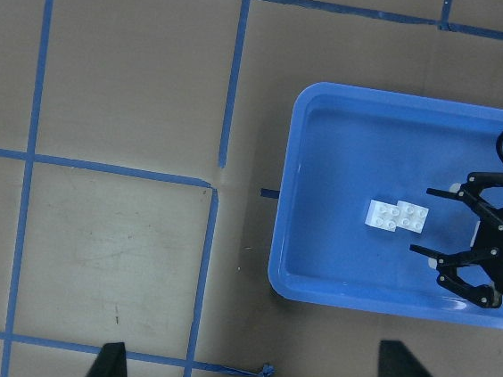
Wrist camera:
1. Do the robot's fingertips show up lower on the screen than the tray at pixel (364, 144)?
yes
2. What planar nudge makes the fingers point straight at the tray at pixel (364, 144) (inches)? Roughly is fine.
7 inches right and 3 inches up
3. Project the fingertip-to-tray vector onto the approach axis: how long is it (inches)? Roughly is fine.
15 inches
